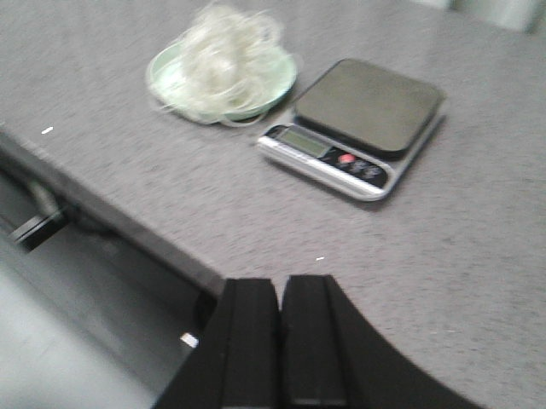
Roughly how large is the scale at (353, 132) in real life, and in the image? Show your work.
True span ~ 14.4 cm
Edge pixels: (307, 90), (409, 163)
Span in the image = sqrt((409 - 307)**2 + (163 - 90)**2) = 125 px
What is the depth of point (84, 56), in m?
0.586
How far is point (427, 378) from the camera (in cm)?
7.2
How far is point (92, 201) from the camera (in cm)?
43.3
